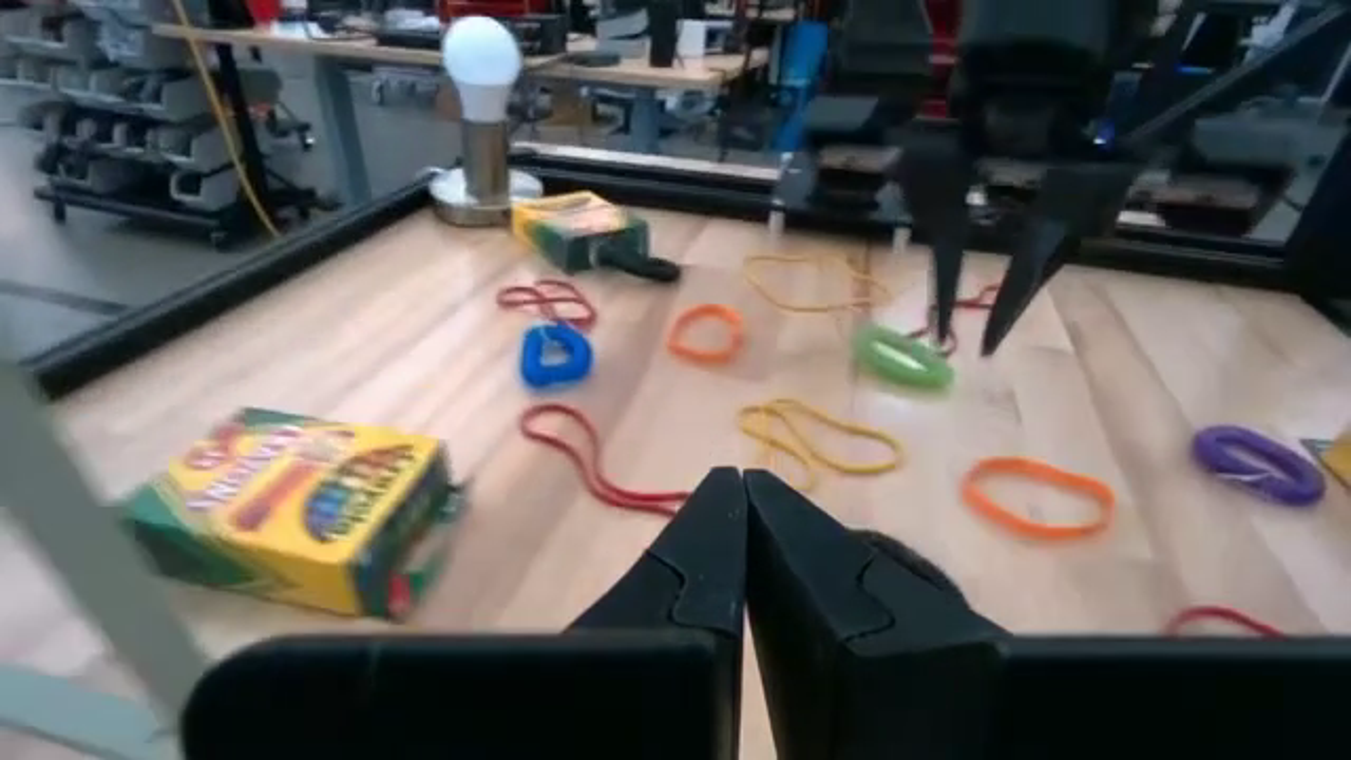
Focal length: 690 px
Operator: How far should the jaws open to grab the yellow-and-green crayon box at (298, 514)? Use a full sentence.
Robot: The width across the yellow-and-green crayon box at (298, 514) works out to 4.3in.
